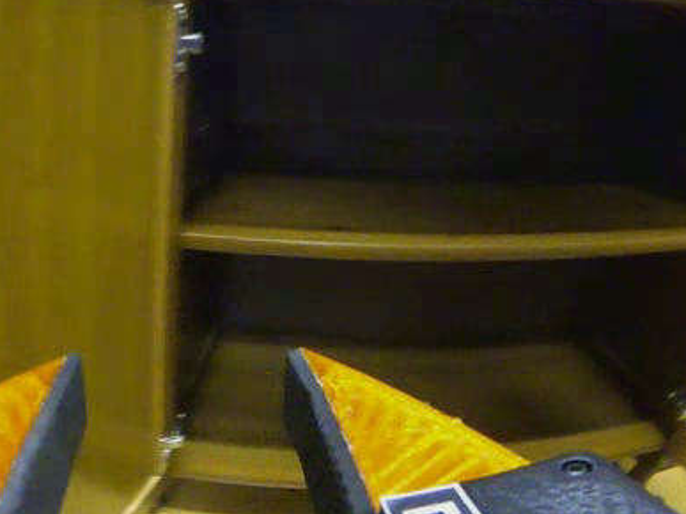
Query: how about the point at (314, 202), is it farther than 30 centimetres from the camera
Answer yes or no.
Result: Yes
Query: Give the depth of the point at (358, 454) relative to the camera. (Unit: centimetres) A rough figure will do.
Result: Close to 10 centimetres.
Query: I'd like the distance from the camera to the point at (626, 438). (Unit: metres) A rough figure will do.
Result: 0.54 metres, roughly.
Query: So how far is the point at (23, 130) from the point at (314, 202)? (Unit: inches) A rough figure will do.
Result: My estimate is 12 inches.
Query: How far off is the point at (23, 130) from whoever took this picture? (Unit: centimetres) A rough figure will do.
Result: 19 centimetres from the camera.
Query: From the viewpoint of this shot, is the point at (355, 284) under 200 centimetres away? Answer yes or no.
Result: Yes
